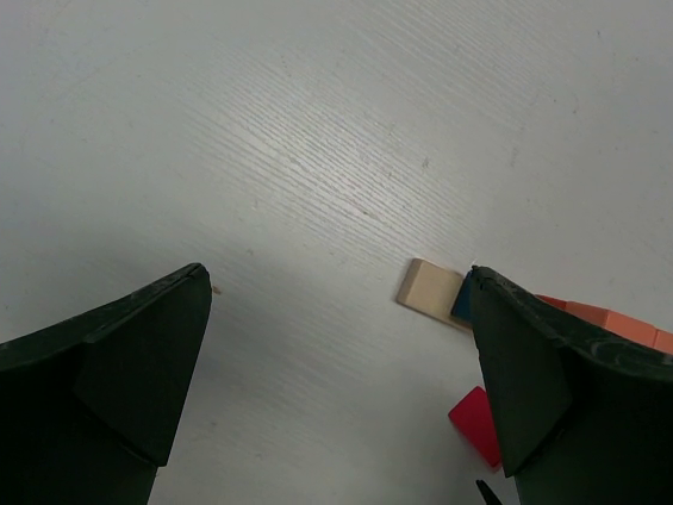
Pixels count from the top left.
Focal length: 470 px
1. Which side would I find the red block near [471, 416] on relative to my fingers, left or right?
right
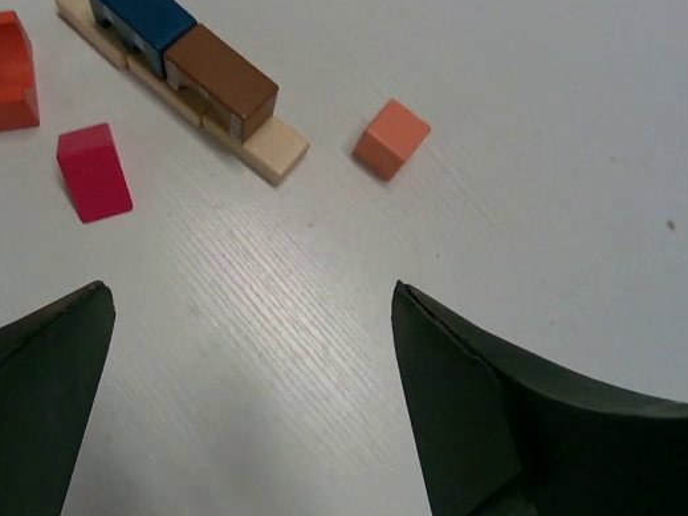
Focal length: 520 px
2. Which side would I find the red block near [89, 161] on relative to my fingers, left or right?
left
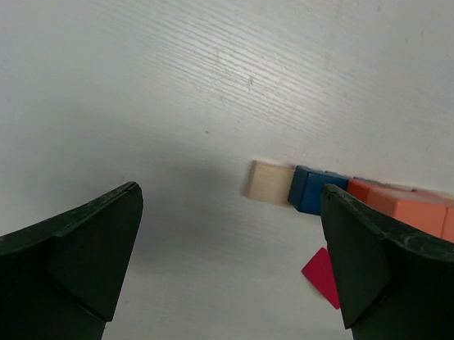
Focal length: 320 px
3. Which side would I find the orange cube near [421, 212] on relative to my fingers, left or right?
right
